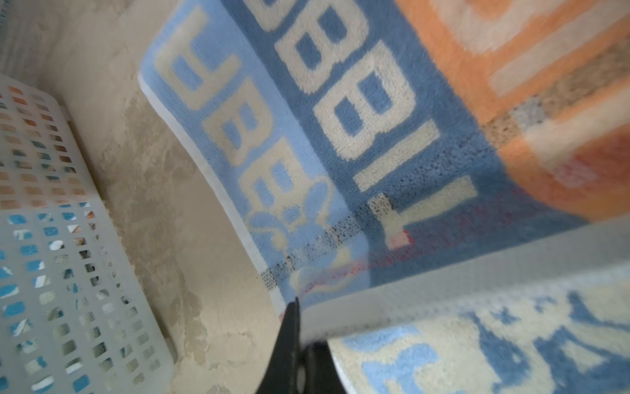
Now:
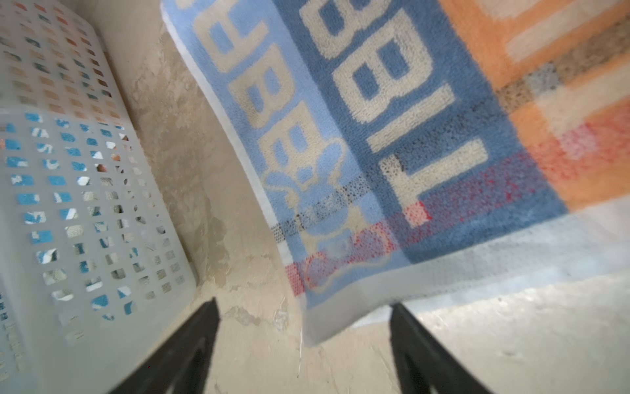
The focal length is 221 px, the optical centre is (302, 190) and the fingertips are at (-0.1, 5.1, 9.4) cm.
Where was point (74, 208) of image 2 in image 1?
[28, 318]
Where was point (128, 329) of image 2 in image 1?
out of view
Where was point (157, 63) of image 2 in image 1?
[122, 136]
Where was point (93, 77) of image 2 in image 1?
[54, 155]
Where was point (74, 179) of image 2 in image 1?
[28, 282]
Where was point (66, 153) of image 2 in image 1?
[20, 254]
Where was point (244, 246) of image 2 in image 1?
[222, 323]
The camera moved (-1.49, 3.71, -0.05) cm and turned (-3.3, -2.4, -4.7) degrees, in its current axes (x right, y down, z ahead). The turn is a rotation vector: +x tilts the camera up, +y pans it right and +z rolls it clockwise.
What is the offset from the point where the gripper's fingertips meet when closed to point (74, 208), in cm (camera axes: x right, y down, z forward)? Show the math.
Same point in image 1: (28, 318)
Lens distortion: small, but non-square pixels can throw off triangulation
Depth by eye ≈ 13.4 cm
Right of the camera = (x - centre x) × depth / focal length = (74 - 302) × 13.4 / 221 = -13.8 cm
Down from the camera = (y - centre y) × depth / focal length = (208 - 190) × 13.4 / 221 = 1.1 cm
From the fingertips = (right, down, depth) - fingertips = (-13.8, 1.1, 13.4) - (-0.1, 5.1, 9.4) = (-13.7, -4.0, 4.0) cm
If I closed now, would that point be between the fingertips? no
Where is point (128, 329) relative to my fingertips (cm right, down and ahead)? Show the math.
Same point in image 1: out of view, so can't triangulate
Depth by eye ≈ 13.4 cm
Right of the camera ≈ -10.6 cm
Down from the camera ≈ 7.9 cm
From the fingertips = (right, down, depth) - fingertips = (-10.6, 7.9, 13.4) - (-0.1, 5.1, 9.4) = (-10.5, 2.8, 4.0) cm
If I closed now, would that point be between the fingertips? no
